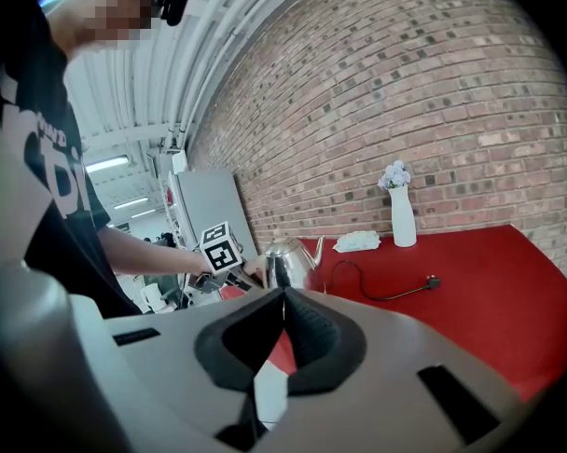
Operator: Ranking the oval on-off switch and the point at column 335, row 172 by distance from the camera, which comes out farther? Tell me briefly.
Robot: This photo doesn't show any oval on-off switch.
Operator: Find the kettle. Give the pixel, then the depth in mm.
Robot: column 284, row 260, 329 millimetres
